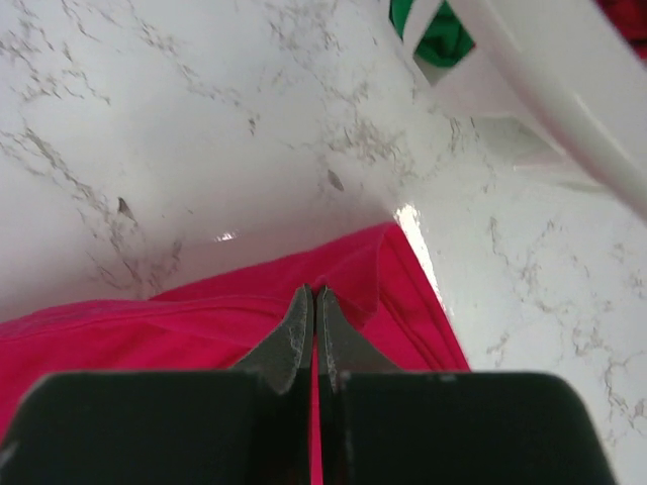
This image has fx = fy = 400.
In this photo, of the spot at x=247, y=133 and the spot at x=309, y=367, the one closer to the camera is the spot at x=309, y=367.
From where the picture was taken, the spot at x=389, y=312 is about 22.2 cm away.
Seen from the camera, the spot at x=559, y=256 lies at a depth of 22.0 cm.
